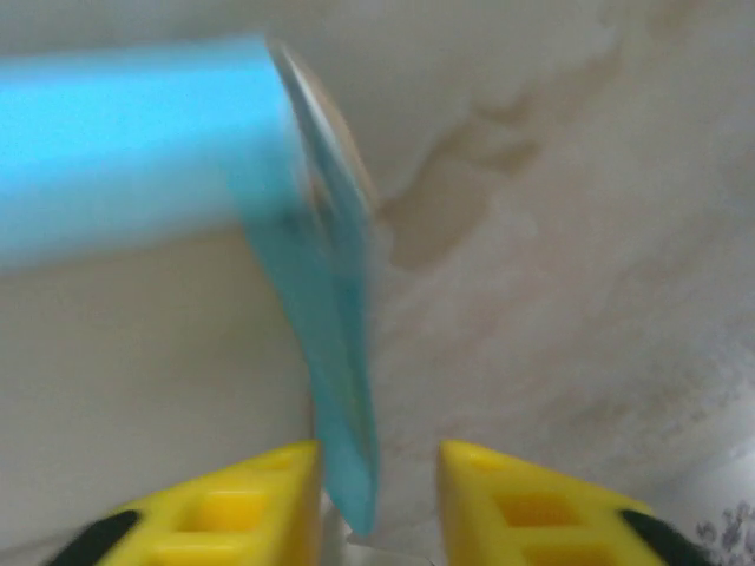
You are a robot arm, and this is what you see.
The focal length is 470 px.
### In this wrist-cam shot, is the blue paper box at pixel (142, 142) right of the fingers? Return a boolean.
false

